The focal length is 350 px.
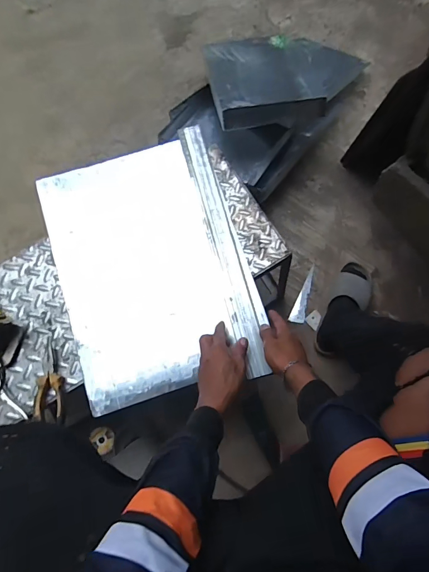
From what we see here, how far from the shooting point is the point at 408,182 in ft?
2.852

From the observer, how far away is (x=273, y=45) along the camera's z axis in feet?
3.808

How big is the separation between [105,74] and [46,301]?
954 mm

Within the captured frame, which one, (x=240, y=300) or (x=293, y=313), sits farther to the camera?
(x=293, y=313)

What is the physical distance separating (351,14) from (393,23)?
0.504ft

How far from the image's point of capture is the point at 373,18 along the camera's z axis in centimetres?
125.3

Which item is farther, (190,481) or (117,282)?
(117,282)

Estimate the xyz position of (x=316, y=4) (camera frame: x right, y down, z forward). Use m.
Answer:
(0.382, -0.999, 1.337)

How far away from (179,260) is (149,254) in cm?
6.5

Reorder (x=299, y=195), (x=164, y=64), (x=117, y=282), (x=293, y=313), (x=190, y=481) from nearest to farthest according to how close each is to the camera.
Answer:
(x=190, y=481) → (x=117, y=282) → (x=293, y=313) → (x=299, y=195) → (x=164, y=64)

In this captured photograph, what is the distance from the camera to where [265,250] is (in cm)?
70.3

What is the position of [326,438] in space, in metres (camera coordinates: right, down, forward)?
(0.138, 0.187, 0.396)

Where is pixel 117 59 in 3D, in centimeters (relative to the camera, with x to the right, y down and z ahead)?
(-31.6, -76.3, 135.9)

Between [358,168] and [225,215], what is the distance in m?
0.523

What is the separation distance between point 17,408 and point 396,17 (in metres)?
1.596

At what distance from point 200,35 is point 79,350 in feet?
3.820

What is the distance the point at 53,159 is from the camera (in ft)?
4.051

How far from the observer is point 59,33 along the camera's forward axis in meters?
1.430

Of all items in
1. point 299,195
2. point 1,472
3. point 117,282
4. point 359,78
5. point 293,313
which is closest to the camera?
point 1,472

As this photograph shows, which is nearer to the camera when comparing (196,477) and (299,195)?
(196,477)

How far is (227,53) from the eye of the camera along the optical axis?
1.144m

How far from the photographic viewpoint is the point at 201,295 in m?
0.676

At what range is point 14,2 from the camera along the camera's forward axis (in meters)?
1.477
